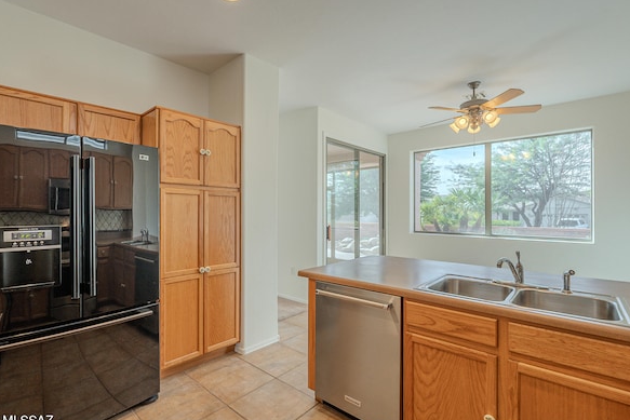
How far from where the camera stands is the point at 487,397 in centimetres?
142

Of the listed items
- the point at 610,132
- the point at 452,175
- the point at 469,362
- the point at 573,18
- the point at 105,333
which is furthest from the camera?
the point at 452,175

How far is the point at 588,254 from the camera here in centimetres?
390

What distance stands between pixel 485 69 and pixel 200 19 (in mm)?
2731

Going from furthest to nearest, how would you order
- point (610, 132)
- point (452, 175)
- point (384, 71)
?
point (452, 175), point (610, 132), point (384, 71)

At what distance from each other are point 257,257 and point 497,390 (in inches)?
81.2

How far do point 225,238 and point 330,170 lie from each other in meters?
2.27

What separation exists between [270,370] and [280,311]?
58.8 inches

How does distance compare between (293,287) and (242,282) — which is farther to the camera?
(293,287)

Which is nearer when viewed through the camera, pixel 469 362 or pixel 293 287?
pixel 469 362

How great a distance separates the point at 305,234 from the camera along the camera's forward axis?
4.21 meters

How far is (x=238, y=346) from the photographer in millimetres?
2765

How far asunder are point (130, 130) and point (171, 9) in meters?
0.96

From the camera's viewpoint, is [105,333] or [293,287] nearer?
[105,333]

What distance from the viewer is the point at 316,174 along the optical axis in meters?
4.08

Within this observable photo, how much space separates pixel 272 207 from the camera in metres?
3.02

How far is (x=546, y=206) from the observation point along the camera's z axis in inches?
168

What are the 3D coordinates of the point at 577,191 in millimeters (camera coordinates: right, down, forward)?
(3452, -241, 4072)

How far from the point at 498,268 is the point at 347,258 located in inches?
110

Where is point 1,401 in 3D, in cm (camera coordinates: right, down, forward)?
(-157, 96, 143)

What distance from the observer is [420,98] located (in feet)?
12.7

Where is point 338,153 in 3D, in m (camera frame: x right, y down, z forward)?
(0.36, -0.87, 4.64)

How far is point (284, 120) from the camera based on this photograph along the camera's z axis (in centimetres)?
453
